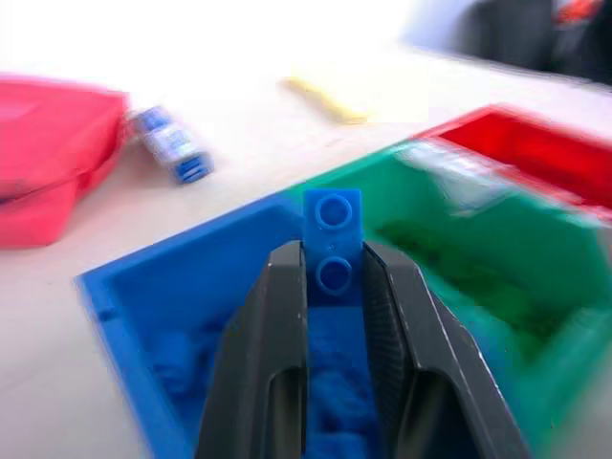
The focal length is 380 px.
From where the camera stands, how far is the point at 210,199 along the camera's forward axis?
35.9 cm

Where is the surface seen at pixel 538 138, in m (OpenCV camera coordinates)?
(0.204, -0.081, 0.328)

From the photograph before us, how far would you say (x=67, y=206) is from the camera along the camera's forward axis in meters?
0.304

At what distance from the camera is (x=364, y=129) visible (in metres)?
0.479

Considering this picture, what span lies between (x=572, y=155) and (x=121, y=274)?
0.348 metres

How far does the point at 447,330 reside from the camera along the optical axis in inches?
2.46

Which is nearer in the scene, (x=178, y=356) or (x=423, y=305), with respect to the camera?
(x=423, y=305)

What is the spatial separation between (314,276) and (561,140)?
322 millimetres

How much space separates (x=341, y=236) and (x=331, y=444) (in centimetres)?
12.4

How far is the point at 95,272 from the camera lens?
0.182m

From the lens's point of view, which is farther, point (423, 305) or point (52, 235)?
point (52, 235)

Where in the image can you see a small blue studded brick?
(333, 249)

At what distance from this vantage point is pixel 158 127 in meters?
0.419

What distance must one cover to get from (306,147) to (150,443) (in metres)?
0.365

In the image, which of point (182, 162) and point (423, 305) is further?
point (182, 162)

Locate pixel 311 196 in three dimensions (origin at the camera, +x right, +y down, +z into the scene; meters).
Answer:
(0.002, -0.008, 0.095)

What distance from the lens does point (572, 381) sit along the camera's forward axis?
0.528ft

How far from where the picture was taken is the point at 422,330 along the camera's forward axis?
62 mm
